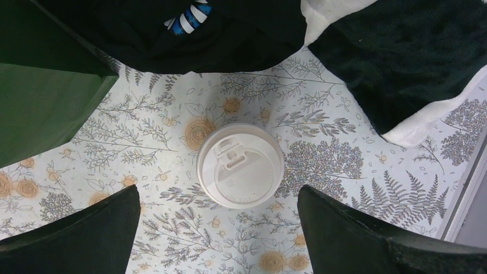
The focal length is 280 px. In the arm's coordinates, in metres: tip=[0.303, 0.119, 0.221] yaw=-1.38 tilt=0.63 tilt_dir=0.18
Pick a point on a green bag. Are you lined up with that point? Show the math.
Green bag: pixel (30, 83)
Going straight down, the gripper lands at: (218, 146)
Gap right in the image ≈ -0.126 m
Gap up in the image ≈ 0.059 m
Image right, in the arm's axes = (cos(yaw), sin(yaw)) = (cos(-1.38), sin(-1.38)) = (0.190, -0.982)
Image up, in the arm's axes = (-sin(yaw), cos(yaw)) = (0.982, 0.190)
Move = gap right * image right + gap up * image up = -0.126 * (0.190, -0.982) + 0.059 * (0.982, 0.190) = (0.034, 0.135) m
Target = tip + move = (0.303, 0.119) + (0.034, 0.135) = (0.337, 0.254) m
Distance to move = sqrt(0.034^2 + 0.135^2) = 0.139 m
Lined up (within 0.02 m)? 0.139 >= 0.02, so no
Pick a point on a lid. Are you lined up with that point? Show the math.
Lid: pixel (240, 162)
Going straight down, the gripper lands at: (218, 146)
Gap right in the image ≈ 0.021 m
Gap up in the image ≈ -0.016 m
Image right, in the arm's axes = (cos(yaw), sin(yaw)) = (cos(-1.38), sin(-1.38)) = (0.190, -0.982)
Image up, in the arm's axes = (-sin(yaw), cos(yaw)) = (0.982, 0.190)
Move = gap right * image right + gap up * image up = 0.021 * (0.190, -0.982) + (-0.016) * (0.982, 0.190) = (-0.012, -0.024) m
Target = tip + move = (0.303, 0.119) + (-0.012, -0.024) = (0.291, 0.095) m
Distance to move = sqrt((-0.012)^2 + (-0.024)^2) = 0.027 m
Lined up (within 0.02 m)? 0.027 >= 0.02, so no
